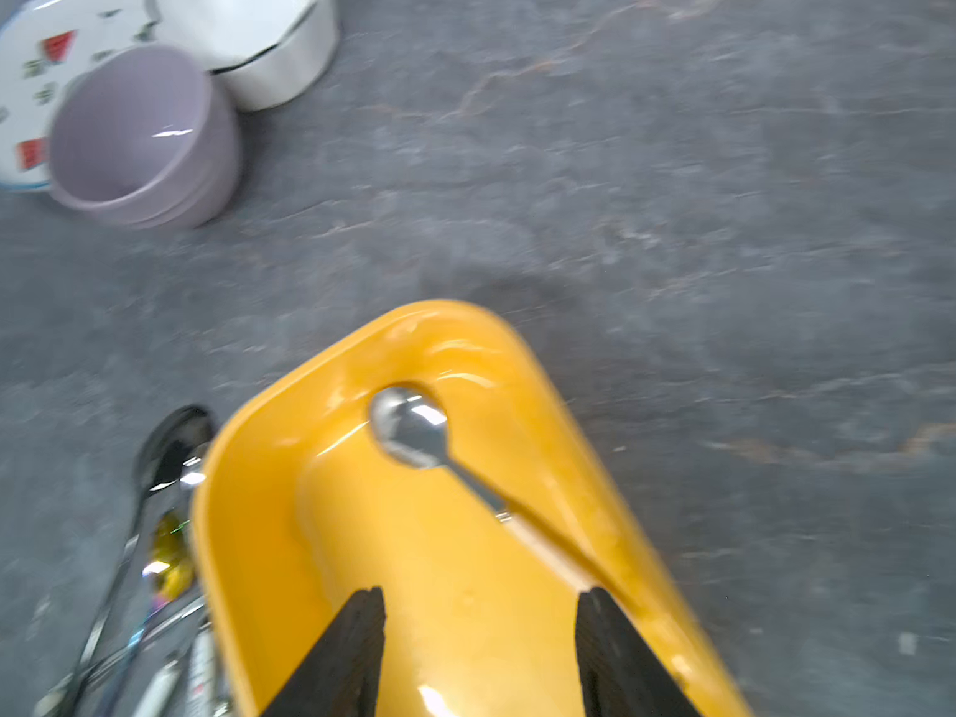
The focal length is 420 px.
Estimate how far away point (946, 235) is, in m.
0.229
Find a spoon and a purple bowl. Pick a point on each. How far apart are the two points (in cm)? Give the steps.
Spoon: at (410, 423), depth ≈ 23.2 cm
Purple bowl: at (145, 128), depth ≈ 29.5 cm
Difference in the image plane ≈ 27.3 cm
Depth difference = 29.5 − 23.2 = 6.3 cm
Distance = √(difference in the image plane² + depth difference²) = √(27.3² + 6.3²) = 28.0 cm
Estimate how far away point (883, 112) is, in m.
0.252
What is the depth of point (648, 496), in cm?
21.7
